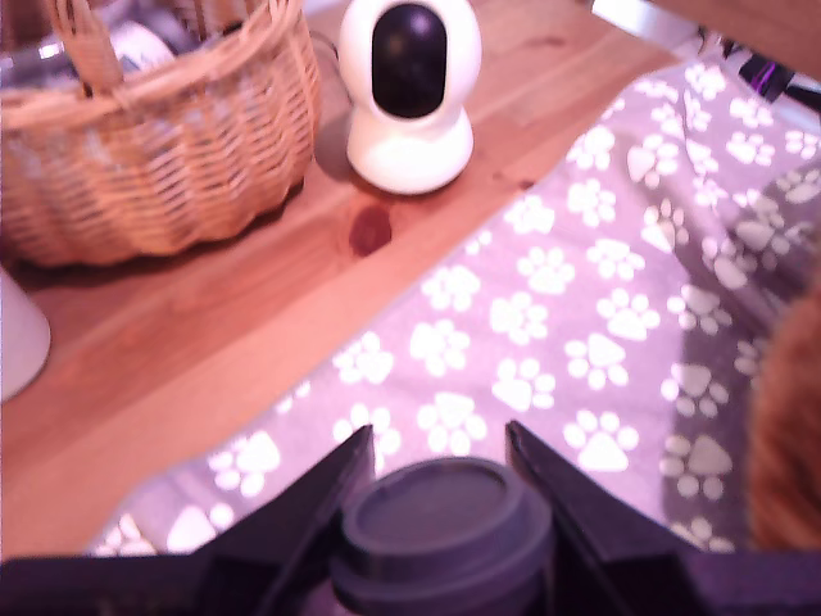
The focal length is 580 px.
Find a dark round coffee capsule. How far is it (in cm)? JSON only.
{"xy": [482, 538], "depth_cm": 7.7}
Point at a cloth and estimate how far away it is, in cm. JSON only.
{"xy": [606, 315], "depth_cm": 32.0}
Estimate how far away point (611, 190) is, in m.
0.370
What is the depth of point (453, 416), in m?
0.283
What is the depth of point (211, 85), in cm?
25.7
